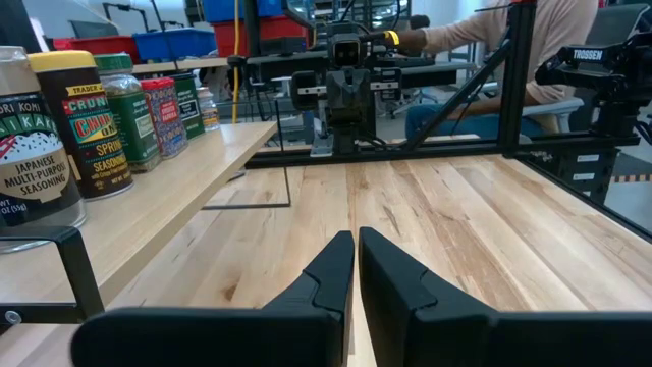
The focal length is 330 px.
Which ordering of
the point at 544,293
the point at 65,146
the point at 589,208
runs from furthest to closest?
the point at 589,208 → the point at 544,293 → the point at 65,146

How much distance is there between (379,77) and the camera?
57.8cm

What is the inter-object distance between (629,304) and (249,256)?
1.332ft

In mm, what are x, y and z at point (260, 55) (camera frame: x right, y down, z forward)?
(-251, -482, 1207)

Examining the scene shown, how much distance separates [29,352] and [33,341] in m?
0.018

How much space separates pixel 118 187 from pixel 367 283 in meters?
0.260

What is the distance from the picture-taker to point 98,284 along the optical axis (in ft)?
0.521

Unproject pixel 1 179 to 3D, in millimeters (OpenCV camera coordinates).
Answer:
(-189, -4, 189)

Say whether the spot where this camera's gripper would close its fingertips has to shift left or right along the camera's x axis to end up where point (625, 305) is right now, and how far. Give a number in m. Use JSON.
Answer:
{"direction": "right", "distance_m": 0.270}

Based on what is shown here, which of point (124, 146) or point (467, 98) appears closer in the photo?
point (124, 146)

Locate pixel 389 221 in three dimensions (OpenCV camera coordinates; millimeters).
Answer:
(89, 51, 484)

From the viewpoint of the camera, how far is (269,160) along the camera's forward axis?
2.555 ft

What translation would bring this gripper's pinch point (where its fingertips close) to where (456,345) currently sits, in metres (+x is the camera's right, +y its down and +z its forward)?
(0.007, 0.002, -0.066)

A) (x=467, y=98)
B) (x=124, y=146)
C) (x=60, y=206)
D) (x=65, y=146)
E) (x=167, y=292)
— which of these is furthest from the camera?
(x=467, y=98)

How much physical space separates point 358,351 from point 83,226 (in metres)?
0.232

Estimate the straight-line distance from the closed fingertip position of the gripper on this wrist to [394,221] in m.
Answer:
0.385

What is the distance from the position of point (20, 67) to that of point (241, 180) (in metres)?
0.501

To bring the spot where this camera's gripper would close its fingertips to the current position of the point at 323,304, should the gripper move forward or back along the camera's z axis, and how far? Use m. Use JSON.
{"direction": "back", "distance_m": 0.050}

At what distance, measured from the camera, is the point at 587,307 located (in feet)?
1.017

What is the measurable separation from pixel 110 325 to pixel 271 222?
47.7 centimetres

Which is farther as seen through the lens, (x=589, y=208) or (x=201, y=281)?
(x=589, y=208)

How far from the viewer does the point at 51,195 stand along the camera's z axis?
0.662ft

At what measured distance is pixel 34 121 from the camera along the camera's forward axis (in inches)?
7.61

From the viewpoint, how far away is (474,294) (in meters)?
0.337

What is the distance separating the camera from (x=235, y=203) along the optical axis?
585 millimetres

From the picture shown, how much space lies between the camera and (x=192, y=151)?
389mm

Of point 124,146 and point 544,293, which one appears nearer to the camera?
point 124,146
